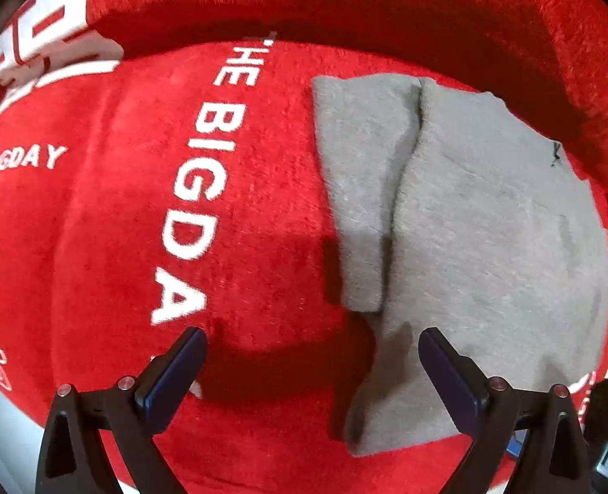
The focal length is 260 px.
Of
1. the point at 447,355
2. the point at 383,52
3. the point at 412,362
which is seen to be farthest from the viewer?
the point at 383,52

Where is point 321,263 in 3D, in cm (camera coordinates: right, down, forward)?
(1.0, 0.9, 13.8)

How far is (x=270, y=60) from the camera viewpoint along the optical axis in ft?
0.510

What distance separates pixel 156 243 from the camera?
13.1 cm

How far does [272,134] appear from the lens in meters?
0.147

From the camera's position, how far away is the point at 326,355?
129 millimetres

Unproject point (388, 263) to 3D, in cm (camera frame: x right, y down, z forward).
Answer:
(4.5, 0.9, 13.1)

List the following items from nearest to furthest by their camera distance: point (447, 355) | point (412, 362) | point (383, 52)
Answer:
point (447, 355) < point (412, 362) < point (383, 52)

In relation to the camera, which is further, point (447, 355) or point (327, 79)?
point (327, 79)

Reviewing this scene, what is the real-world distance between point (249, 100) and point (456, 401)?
19.7 cm

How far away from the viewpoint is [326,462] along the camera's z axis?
117 millimetres

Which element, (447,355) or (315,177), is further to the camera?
(315,177)

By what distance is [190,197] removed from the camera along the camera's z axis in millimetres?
136

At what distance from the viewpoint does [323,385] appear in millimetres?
126

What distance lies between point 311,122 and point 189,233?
0.335 ft

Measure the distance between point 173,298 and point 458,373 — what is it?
0.465 ft

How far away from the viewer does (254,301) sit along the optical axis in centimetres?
13.0

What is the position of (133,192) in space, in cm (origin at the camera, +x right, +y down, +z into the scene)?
(-11.0, -3.5, 13.5)

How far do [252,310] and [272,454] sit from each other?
0.094 m

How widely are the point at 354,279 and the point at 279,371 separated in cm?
6.4

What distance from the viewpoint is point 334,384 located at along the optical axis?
0.126 meters

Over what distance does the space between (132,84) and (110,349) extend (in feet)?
0.711

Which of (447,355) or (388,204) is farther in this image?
(388,204)
